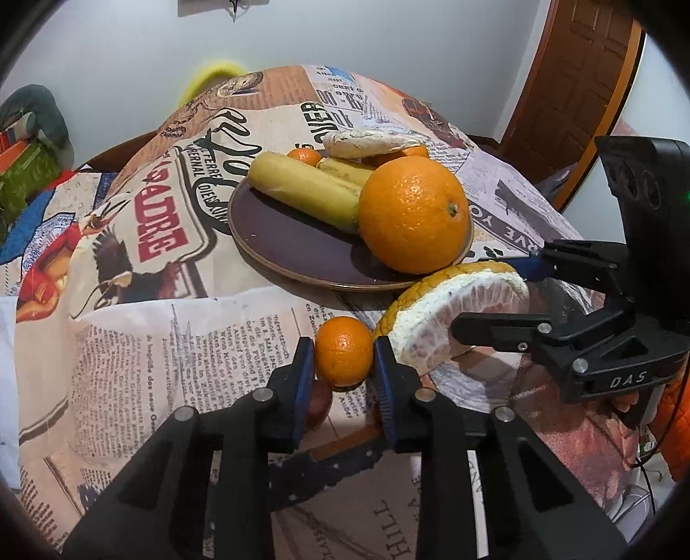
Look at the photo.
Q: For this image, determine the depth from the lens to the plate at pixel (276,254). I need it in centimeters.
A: 16.1 centimeters
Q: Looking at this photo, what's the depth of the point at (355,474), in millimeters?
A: 97 millimeters
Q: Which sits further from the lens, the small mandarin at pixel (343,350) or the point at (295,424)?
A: The small mandarin at pixel (343,350)
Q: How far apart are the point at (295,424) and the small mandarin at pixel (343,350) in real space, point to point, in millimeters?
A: 45 millimeters
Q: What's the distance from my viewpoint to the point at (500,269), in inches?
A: 5.2 inches
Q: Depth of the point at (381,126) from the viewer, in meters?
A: 0.370 meters
